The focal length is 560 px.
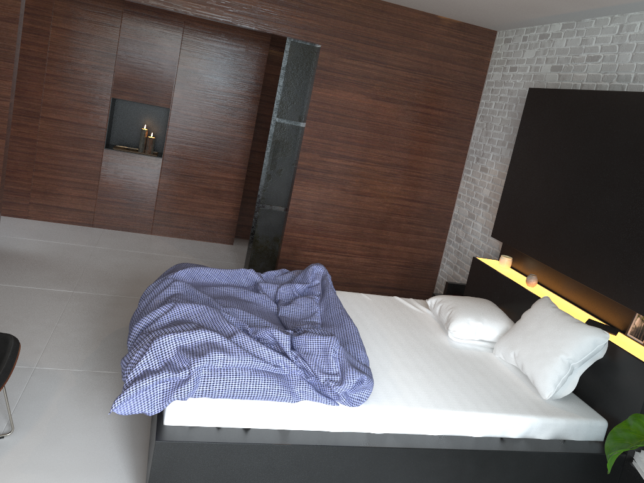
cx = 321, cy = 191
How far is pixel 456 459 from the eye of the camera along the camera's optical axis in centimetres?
237

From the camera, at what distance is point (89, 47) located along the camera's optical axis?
519 cm

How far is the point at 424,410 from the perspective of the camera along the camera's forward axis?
95.4 inches

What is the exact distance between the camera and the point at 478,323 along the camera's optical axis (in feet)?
10.7

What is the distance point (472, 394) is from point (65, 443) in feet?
6.08

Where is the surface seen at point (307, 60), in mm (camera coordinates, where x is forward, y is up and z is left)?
(4564, 1078, 121)

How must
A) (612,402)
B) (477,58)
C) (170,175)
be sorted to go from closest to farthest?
(612,402) < (477,58) < (170,175)

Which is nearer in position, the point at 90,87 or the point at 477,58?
the point at 477,58

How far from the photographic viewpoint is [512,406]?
2.62 m

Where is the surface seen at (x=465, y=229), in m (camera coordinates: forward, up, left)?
(4.83, -0.33, -1.24)

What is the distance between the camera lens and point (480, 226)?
4613mm

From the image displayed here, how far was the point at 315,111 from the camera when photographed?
4.57 meters

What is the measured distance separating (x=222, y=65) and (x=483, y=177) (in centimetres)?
273

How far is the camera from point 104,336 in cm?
340

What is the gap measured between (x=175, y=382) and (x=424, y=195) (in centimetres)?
327

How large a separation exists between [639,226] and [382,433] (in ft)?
5.56

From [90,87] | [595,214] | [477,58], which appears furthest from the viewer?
[90,87]

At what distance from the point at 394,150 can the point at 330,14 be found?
1254 millimetres

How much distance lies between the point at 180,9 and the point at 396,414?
3.23 m

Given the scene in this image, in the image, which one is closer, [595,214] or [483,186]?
[595,214]

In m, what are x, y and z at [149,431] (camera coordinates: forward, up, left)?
(2.59, -1.12, 0.80)

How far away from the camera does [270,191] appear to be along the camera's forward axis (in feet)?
15.5

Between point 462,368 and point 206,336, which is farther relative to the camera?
point 462,368
